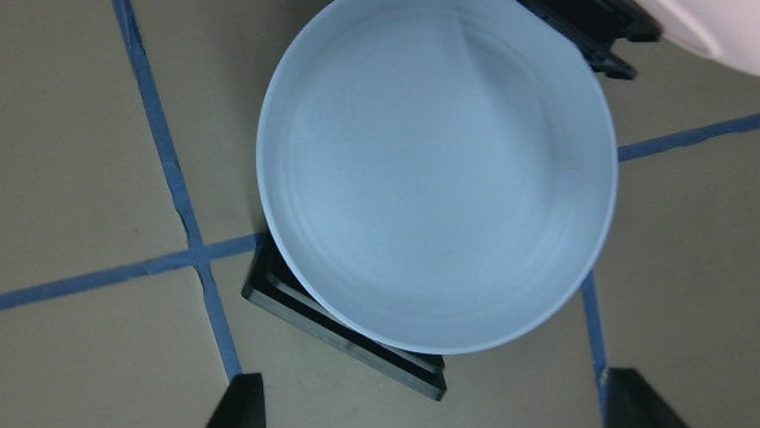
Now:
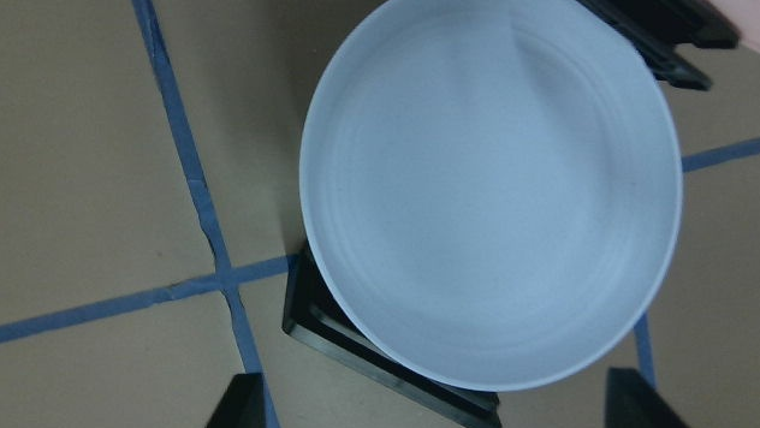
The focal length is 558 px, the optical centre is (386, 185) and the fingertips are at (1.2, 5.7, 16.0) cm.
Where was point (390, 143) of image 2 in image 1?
[345, 130]
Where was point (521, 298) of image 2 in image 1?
[471, 271]
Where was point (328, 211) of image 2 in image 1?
[286, 190]
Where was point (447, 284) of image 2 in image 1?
[402, 259]
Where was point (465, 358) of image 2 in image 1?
[415, 326]
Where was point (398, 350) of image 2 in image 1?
[352, 318]
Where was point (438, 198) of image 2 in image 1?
[391, 180]
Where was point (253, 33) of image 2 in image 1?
[222, 27]
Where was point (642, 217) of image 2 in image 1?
[582, 196]
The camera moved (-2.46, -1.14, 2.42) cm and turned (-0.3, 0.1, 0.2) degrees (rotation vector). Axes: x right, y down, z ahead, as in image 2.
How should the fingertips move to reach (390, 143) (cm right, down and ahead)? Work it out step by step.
In image 1: (345, 130)
Lens distortion: small
Corrected for the turn = (345, 130) rotated by (0.3, -0.1, -0.2) degrees = (344, 127)
Parallax in x = 344 - 390 = -46 px
Pixels from centre = 344 - 386 = -42 px
Depth = (focal length · move right - pixels from centre · move ahead) / parallax = (558 · (-2.46) - (-42) · 2.42) / (-46) = (-1372.68 - (-101.64)) / (-46) = -1271.04 / (-46) = 27.6 cm
Right of the camera = (x - centre x) · depth / focal length = (390 - 386) · 27.6 / 558 = 0.2 cm
Down from the camera = (y - centre y) · depth / focal length = (143 - 185) · 27.6 / 558 = -2.1 cm
From the fingertips = (right, down, depth) - fingertips = (0.2, -2.1, 27.6) - (1.2, 5.7, 16.0) = (-1.0, -7.8, 11.6) cm
Between the fingers? no
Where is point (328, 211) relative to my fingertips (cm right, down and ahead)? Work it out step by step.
In image 1: (286, 190)
Lens distortion: small
Corrected for the turn = (286, 190) rotated by (0.3, -0.1, -0.2) degrees = (285, 187)
Parallax in x = 285 - 328 = -43 px
Pixels from centre = 285 - 386 = -101 px
Depth = (focal length · move right - pixels from centre · move ahead) / parallax = (558 · (-2.46) - (-101) · 2.42) / (-43) = (-1372.68 - (-244.42)) / (-43) = -1128.26 / (-43) = 26.2 cm
Right of the camera = (x - centre x) · depth / focal length = (328 - 386) · 26.2 / 558 = -2.7 cm
Down from the camera = (y - centre y) · depth / focal length = (211 - 185) · 26.2 / 558 = 1.2 cm
From the fingertips = (right, down, depth) - fingertips = (-2.7, 1.2, 26.2) - (1.2, 5.7, 16.0) = (-3.9, -4.5, 10.2) cm
Between the fingers? no
